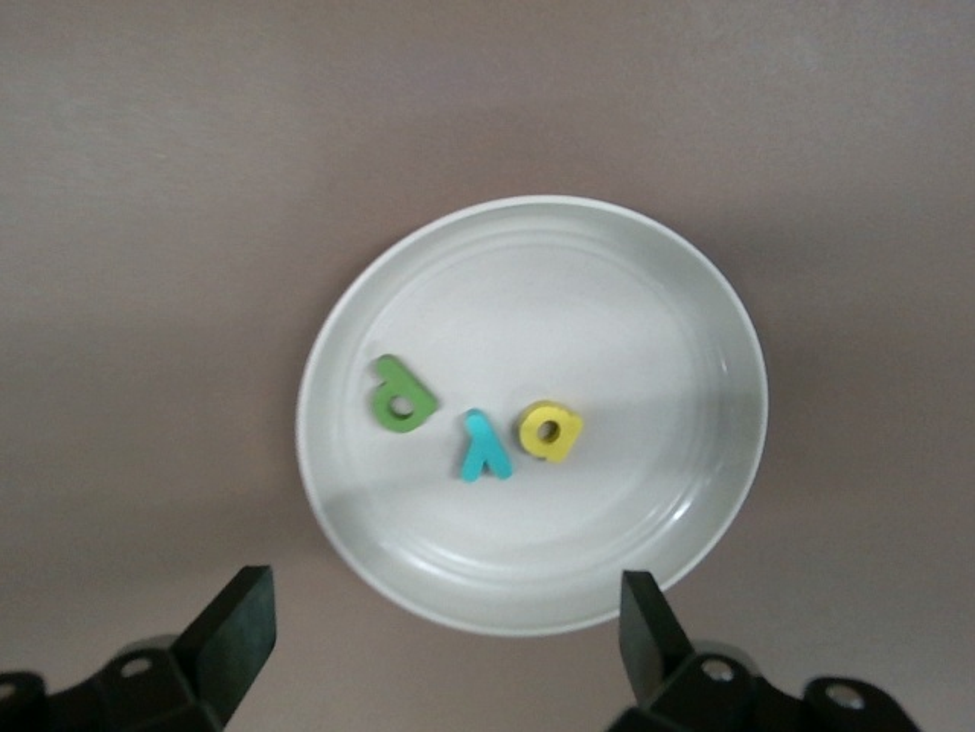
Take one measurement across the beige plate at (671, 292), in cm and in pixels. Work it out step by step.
True size ≈ 19.7 cm
Edge pixels: (323, 530), (739, 300)
Size in the image = √((739 − 323)² + (530 − 300)²) = 475 px
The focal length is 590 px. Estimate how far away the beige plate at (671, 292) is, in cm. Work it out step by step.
Depth = focal length × true size ÷ size in the image = 590 × 19.7 ÷ 475 = 24.5 cm
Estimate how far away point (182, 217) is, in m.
0.235
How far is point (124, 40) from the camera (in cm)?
21.6
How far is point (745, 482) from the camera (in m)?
0.262
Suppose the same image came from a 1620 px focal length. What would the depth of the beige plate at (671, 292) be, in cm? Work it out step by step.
Depth = focal length × true size ÷ size in the image = 1620 × 19.7 ÷ 475 = 67.2 cm
